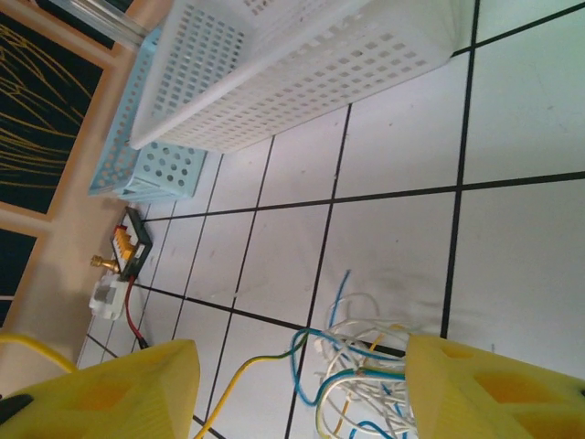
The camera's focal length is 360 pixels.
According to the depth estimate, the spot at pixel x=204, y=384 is 33.2 centimetres from the camera.
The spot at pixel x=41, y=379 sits 63.2 centimetres from the camera.
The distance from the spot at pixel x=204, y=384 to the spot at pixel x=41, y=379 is 48.7 centimetres.
